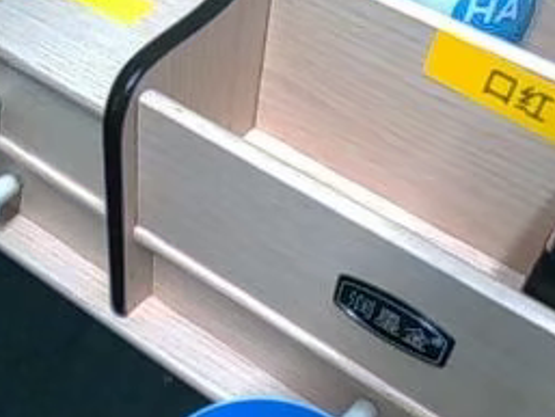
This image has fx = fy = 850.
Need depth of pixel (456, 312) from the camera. 18.3 cm
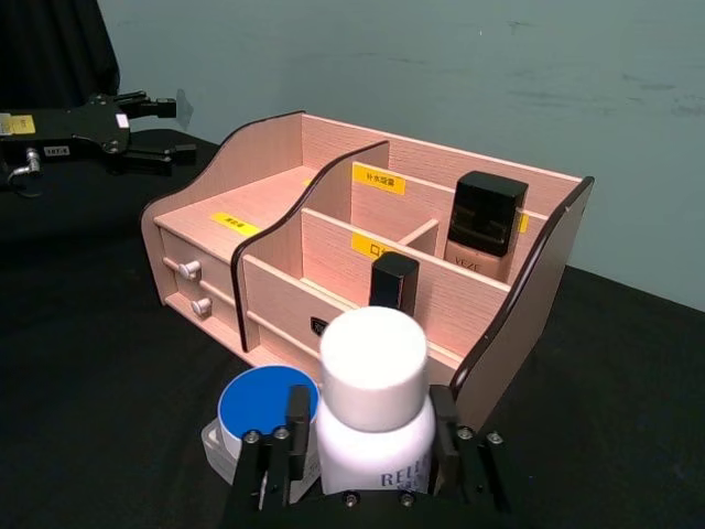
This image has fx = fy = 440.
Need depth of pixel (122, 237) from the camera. 48.3 cm
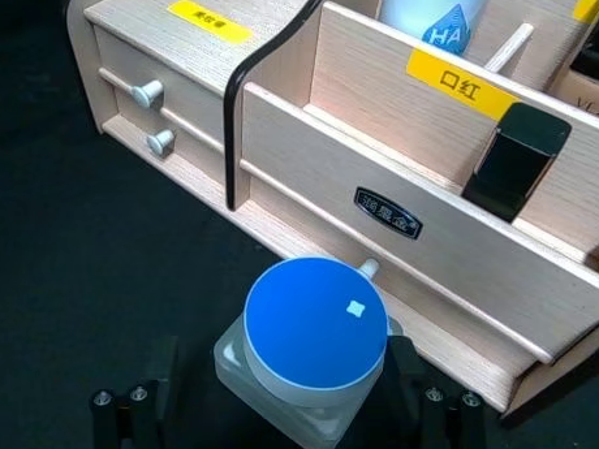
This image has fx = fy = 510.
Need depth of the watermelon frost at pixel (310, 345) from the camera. 18.7 cm
